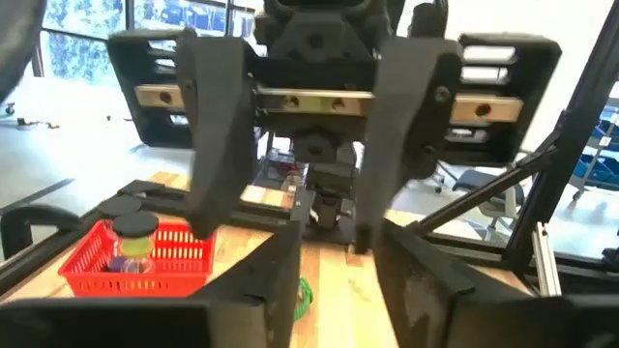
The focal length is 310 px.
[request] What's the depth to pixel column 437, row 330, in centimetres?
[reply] 6.3cm
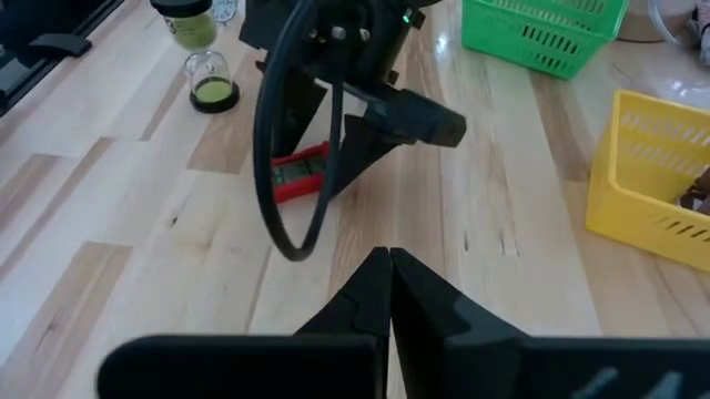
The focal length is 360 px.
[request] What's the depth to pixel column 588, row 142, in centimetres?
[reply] 32.7cm
